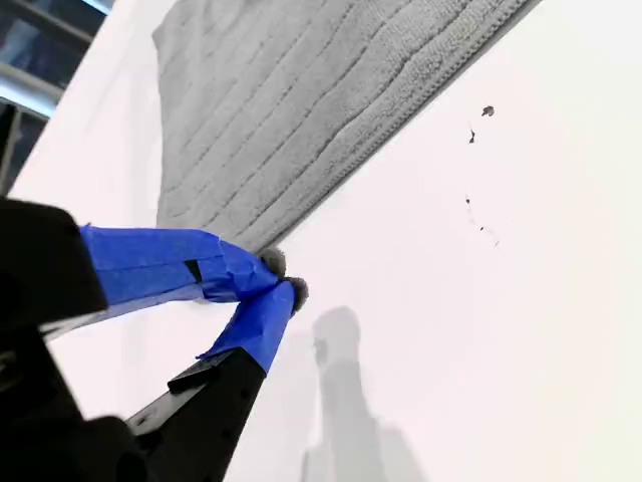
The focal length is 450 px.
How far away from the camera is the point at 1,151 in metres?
1.165

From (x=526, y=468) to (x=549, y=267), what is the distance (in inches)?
1.83

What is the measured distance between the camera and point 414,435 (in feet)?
0.408

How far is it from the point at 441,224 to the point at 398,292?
2.5cm

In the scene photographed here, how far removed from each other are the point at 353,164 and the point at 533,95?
0.210ft

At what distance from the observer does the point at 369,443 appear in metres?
0.134

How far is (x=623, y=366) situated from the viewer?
0.095 m

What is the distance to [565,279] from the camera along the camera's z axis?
0.107 metres

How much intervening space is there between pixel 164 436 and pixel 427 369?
7.5cm

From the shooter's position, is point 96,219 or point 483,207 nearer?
point 483,207

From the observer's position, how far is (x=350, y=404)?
14.2 centimetres

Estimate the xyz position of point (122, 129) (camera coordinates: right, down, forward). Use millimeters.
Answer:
(-163, -90, 367)

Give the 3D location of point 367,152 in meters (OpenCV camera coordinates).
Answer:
(0.016, -0.032, 0.164)

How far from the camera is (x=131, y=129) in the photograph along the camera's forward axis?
1.160 feet

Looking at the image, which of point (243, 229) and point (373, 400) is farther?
point (243, 229)

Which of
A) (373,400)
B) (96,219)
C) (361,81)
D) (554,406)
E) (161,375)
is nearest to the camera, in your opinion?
(554,406)

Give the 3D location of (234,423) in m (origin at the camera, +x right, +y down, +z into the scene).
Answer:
(-0.018, 0.037, 0.091)

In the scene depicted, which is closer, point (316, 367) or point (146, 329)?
point (316, 367)

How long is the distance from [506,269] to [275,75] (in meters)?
0.154

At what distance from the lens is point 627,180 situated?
4.05 inches

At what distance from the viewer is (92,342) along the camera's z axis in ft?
0.971

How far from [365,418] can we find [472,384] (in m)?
0.036

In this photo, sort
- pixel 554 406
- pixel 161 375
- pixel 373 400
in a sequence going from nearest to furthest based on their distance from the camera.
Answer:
pixel 554 406, pixel 373 400, pixel 161 375
